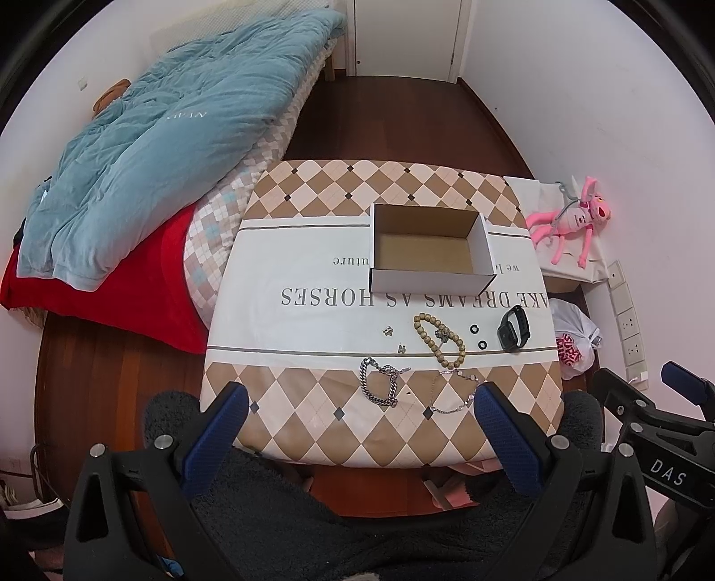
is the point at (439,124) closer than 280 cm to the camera Yep.
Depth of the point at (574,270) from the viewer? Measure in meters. It's about 0.717 m away.
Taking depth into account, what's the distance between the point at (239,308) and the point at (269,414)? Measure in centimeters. It comes to 17.3 cm.
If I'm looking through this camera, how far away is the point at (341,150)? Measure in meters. I'd estimate 1.231 m.
